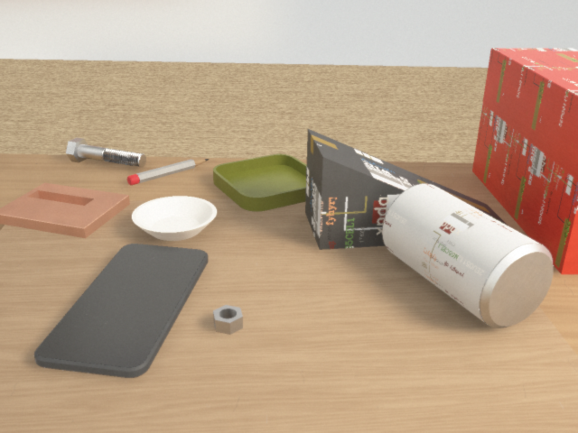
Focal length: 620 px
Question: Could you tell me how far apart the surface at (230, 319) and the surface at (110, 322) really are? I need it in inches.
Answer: 3.2

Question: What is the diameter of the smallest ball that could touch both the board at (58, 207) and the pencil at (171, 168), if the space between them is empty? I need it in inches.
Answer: 1.6

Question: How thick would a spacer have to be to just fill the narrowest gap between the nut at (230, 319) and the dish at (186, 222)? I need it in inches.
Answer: 4.4

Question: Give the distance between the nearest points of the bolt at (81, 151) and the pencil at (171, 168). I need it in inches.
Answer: 0.8

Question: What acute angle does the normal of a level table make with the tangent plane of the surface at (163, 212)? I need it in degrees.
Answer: 45

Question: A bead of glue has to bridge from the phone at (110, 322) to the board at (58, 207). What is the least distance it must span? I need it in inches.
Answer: 1.9

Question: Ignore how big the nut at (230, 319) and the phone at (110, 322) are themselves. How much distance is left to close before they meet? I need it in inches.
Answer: 1.0

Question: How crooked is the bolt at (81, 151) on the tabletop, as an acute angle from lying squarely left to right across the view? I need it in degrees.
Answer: 21

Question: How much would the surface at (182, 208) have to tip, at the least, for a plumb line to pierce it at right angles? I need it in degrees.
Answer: 46

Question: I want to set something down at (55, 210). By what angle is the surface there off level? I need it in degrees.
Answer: 0

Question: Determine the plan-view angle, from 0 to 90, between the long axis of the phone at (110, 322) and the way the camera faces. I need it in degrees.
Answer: 9

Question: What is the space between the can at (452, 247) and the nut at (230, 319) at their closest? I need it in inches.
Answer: 5.4

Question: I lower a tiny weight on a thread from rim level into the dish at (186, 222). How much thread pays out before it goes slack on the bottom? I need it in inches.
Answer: 0.5

